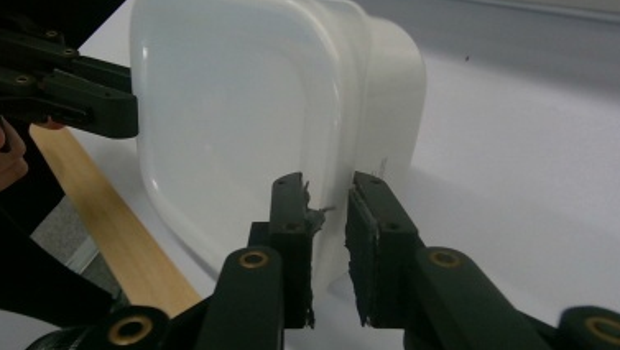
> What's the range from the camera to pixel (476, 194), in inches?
6.7 in
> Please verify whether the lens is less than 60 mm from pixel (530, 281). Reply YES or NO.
NO
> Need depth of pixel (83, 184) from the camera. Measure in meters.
0.323 m
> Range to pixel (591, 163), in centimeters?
15.9 cm
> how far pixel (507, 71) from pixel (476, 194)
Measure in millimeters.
74 mm
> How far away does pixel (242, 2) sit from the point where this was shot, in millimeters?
113 mm
